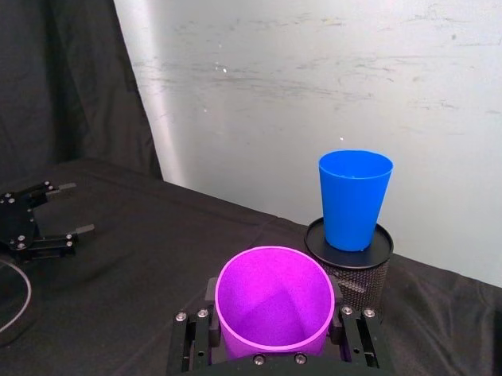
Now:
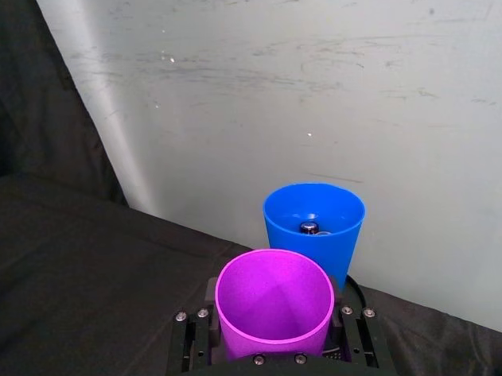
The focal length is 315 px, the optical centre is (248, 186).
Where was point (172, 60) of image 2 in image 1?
[224, 70]
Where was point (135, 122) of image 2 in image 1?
[183, 124]
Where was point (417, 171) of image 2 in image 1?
[437, 174]
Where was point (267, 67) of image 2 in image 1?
[309, 78]
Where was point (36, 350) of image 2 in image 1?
[124, 278]
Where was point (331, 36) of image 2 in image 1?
[366, 55]
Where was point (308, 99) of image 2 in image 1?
[342, 108]
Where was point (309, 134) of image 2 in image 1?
[341, 138]
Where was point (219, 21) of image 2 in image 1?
[270, 39]
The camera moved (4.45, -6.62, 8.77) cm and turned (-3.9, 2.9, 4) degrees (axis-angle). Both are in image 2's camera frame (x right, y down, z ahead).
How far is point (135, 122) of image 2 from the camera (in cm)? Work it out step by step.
In image 1: (183, 124)
Lens distortion: small
Corrected for the turn = (183, 124) rotated by (3.9, -2.9, -4) degrees = (160, 106)
Disparity in x = 160 - 135 = 25 px
Pixels from centre = 160 - 248 = -88 px
Depth = (focal length · move right - pixels from centre · move ahead) / disparity = (315 · 4.45 - (-88) · 8.77) / 25 = (1401.75 - (-771.76)) / 25 = 2173.51 / 25 = 86.9 cm
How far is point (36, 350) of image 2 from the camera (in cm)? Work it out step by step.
In image 1: (124, 278)
Lens distortion: small
Corrected for the turn = (124, 278) rotated by (3.9, -2.9, -4) degrees = (114, 266)
Disparity in y = 266 - 350 = -84 px
Pixels from centre = 266 - 186 = 80 px
Depth = (focal length · move down - pixels from centre · move ahead) / disparity = (315 · (-6.62) - 80 · 8.77) / (-84) = (-2085.3 - 701.6) / (-84) = -2786.9 / (-84) = 33.2 cm
